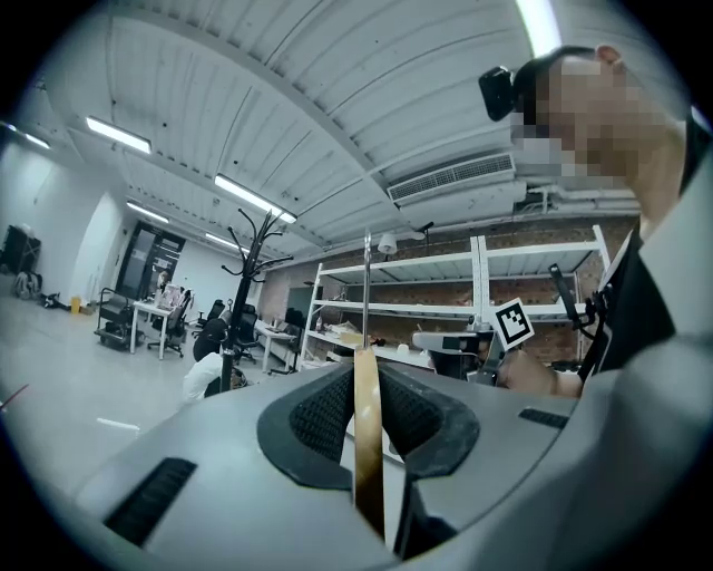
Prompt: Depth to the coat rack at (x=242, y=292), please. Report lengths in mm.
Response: It's about 721 millimetres away.

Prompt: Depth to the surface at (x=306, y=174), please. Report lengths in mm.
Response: It's about 1879 millimetres away.

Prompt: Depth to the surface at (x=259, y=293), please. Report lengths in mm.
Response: It's about 5442 millimetres away.

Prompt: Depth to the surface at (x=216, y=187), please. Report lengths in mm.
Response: It's about 1999 millimetres away.

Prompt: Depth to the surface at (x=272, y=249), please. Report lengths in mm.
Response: It's about 4684 millimetres away.

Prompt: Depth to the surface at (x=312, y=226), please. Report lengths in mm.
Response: It's about 3184 millimetres away.

